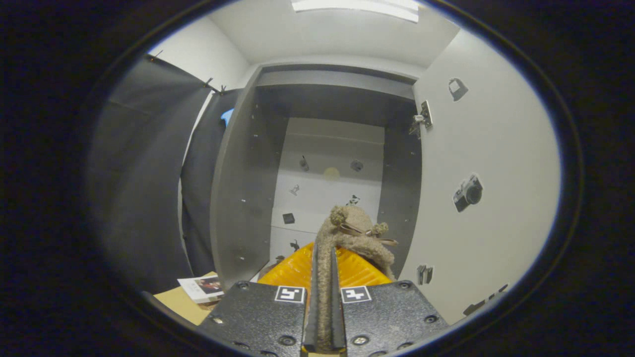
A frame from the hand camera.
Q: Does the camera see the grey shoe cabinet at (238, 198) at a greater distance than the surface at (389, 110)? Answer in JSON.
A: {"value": false}
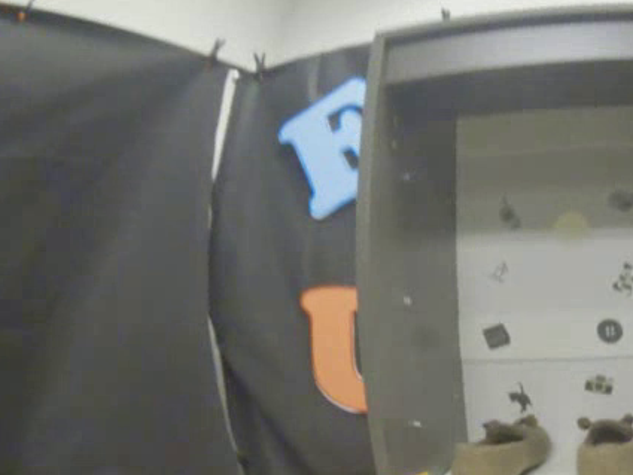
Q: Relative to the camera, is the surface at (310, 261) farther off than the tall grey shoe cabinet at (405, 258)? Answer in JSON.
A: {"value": true}
